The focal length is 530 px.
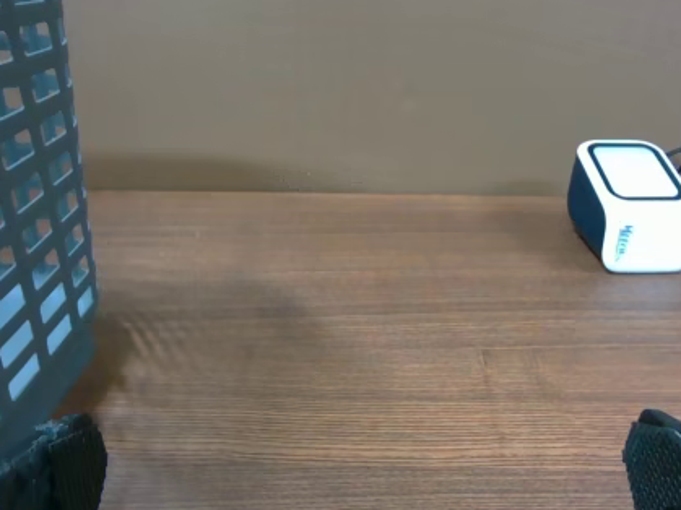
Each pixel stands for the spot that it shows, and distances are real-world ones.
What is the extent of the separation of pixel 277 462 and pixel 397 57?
417 millimetres

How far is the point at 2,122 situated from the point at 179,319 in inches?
8.21

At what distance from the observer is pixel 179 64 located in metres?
0.562

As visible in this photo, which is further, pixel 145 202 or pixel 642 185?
pixel 145 202

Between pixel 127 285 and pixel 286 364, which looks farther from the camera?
pixel 127 285

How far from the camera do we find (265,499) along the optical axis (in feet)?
0.908

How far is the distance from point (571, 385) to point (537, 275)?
139 millimetres

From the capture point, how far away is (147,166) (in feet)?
2.042

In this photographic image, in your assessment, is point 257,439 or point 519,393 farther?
point 519,393

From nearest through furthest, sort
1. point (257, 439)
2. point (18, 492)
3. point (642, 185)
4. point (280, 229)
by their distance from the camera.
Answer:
point (18, 492)
point (257, 439)
point (642, 185)
point (280, 229)

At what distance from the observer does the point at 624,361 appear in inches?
14.27

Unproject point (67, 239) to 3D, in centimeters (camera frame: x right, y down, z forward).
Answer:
(-15.9, -0.9, 31.6)

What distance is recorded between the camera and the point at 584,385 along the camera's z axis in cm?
34.3

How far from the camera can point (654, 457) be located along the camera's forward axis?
0.276ft

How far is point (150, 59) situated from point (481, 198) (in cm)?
39.0

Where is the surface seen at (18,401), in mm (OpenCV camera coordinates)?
(-163, 75, 276)

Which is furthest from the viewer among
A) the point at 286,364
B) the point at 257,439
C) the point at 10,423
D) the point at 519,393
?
the point at 286,364

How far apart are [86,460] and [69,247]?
260 mm

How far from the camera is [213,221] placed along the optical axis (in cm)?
55.5

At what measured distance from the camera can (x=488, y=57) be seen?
0.539 metres

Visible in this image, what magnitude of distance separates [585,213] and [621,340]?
15.0 centimetres

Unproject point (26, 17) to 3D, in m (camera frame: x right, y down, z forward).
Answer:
(-0.143, -0.109, 0.247)

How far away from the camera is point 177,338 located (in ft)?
1.288
